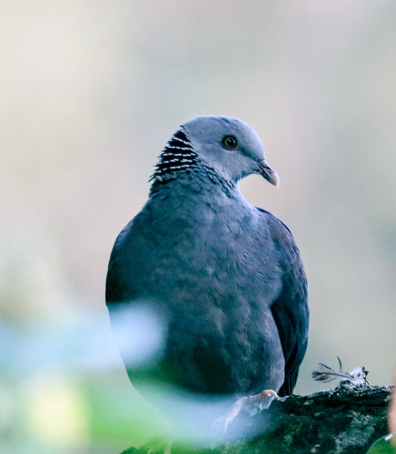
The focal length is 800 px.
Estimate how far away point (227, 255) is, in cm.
60.8
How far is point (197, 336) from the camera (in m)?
0.599
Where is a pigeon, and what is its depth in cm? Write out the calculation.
Location: (210, 272)
Edge pixels: (194, 118), (226, 422)
Size in pixels = sqrt((226 - 194)**2 + (422 - 118)**2) = 306 px
Real size ~ 23.7 cm
Depth = focal length * real size / size in pixels = 800 * 23.7 / 306 = 62.0 cm
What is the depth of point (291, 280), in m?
0.664
